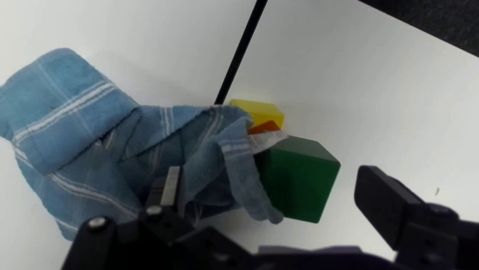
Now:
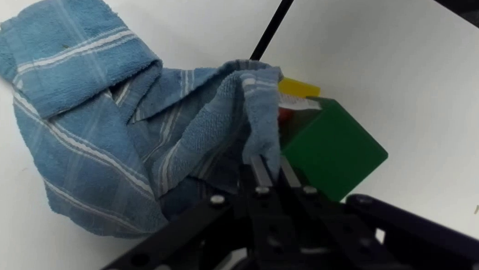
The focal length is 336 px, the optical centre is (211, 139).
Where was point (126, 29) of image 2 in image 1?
[104, 82]
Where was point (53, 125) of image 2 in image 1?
[54, 175]
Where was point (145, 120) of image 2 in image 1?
[134, 156]
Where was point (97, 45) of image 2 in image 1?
[80, 102]
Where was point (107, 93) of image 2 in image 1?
[97, 142]
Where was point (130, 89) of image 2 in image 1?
[117, 133]
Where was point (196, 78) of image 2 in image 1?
[175, 118]
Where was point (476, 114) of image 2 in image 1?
[430, 111]
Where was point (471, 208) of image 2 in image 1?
[433, 191]
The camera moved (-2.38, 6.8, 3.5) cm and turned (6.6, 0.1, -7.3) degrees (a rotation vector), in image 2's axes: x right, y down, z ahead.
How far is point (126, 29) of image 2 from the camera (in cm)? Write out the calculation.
Match in image 1: (104, 82)
Lens distortion: small
Corrected for the turn = (104, 82) rotated by (-6.6, -0.1, 7.3) degrees = (111, 108)
Shift in y = 108 - 29 = 79 px
Pixels from centre = 108 - 139 = -31 px
Depth = (focal length * move down - pixels from centre * move ahead) / shift = (336 * 6.8 - (-31) * 3.5) / 79 = (2284.8 - (-108.5)) / 79 = 2393.3 / 79 = 30.3 cm
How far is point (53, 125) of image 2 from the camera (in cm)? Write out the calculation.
Match in image 1: (54, 175)
Lens distortion: small
Corrected for the turn = (54, 175) rotated by (-6.6, -0.1, 7.3) degrees = (45, 194)
Shift in y = 194 - 125 = 69 px
Pixels from centre = 194 - 139 = 55 px
Depth = (focal length * move down - pixels from centre * move ahead) / shift = (336 * 6.8 - 55 * 3.5) / 69 = (2284.8 - 192.5) / 69 = 2092.3 / 69 = 30.3 cm
